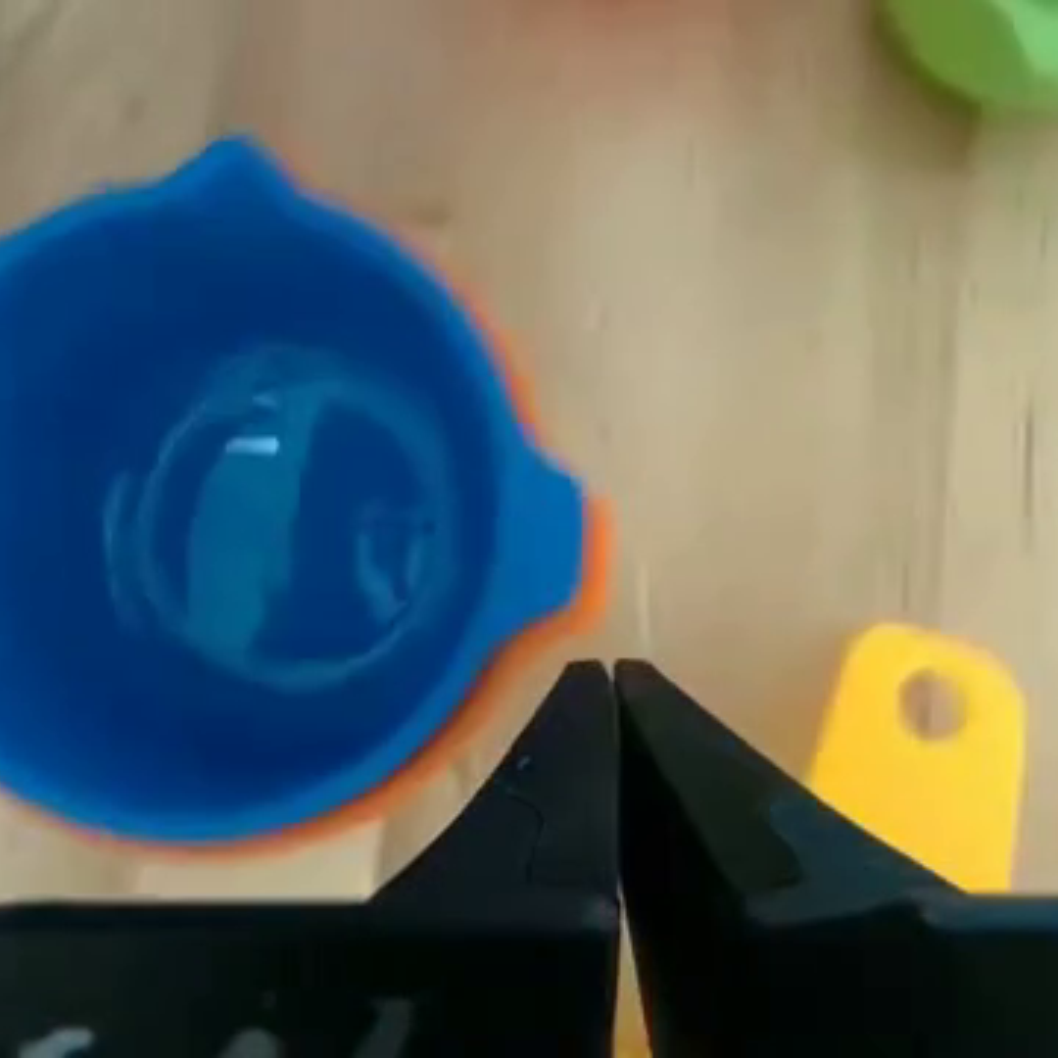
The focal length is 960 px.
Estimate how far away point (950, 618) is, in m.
0.166
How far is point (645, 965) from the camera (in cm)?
8.5
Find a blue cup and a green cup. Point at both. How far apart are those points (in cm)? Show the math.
Blue cup: at (127, 474), depth ≈ 14.5 cm
Green cup: at (1021, 54), depth ≈ 15.4 cm
Gap across the image ≈ 15.7 cm
Depth gap = 15.4 - 14.5 = 0.9 cm
Distance = sqrt(gap across the image^2 + depth gap^2) = sqrt(15.7^2 + 0.9^2) = 15.7 cm
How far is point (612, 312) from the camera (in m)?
0.171
